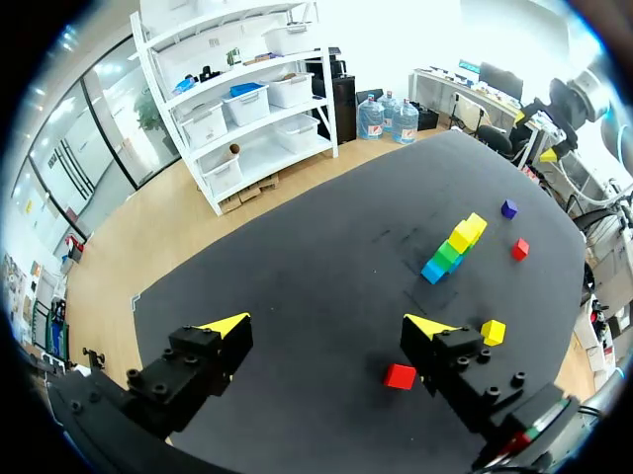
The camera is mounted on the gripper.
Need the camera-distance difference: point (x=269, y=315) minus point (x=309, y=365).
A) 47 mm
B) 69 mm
A
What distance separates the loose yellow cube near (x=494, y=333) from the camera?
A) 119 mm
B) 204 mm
B
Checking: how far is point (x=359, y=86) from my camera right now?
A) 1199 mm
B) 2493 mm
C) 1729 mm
C
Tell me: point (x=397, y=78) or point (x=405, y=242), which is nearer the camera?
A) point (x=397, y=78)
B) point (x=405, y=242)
B
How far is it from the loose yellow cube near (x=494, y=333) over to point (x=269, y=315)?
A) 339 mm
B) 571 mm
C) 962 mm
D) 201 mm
A
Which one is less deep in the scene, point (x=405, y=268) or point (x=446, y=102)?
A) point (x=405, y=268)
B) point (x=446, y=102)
A
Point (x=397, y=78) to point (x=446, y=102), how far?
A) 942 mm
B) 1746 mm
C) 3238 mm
A
